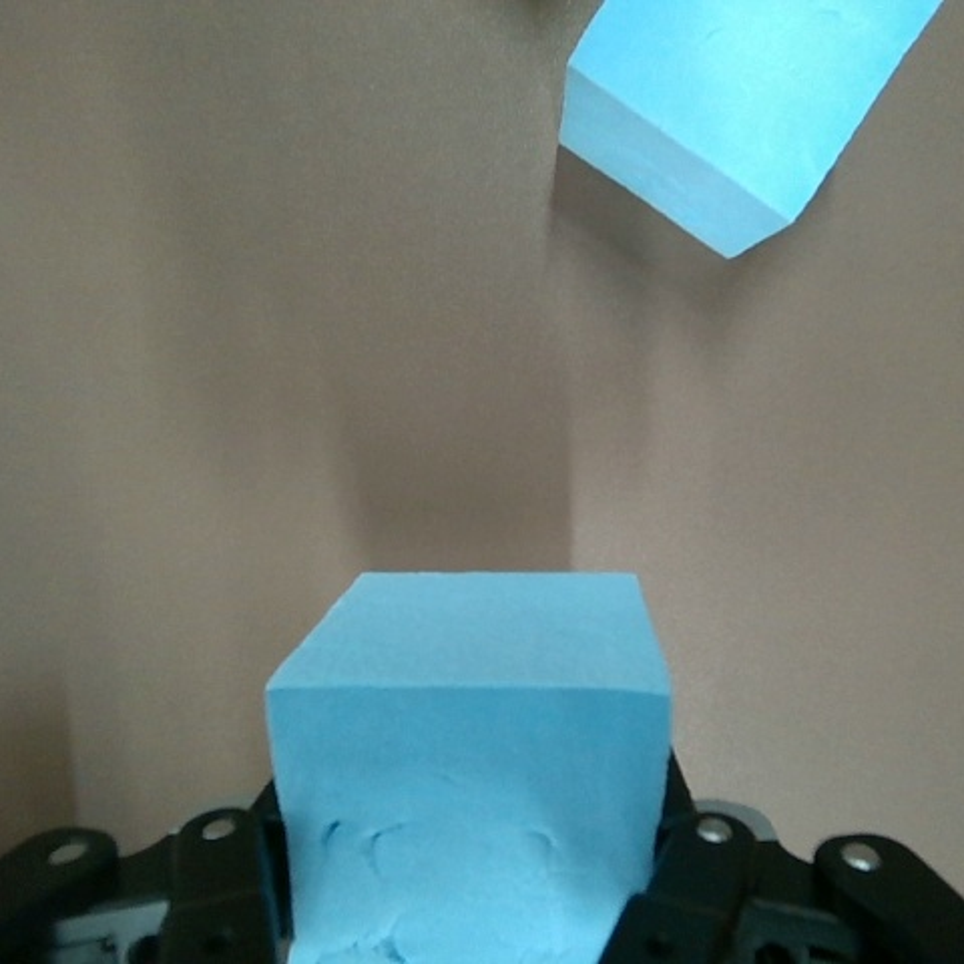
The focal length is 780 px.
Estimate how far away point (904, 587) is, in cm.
24.5
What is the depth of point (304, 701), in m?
0.113
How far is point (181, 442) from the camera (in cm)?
23.6
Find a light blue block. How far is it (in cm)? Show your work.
Location: (470, 724)
Opposite edges: (276, 769), (665, 769)
Size in the image = 665 - 276 = 389 px
Actual size: about 5.8 cm
Depth = focal length * actual size / size in the image = 780 * 5.8 / 389 = 11.6 cm
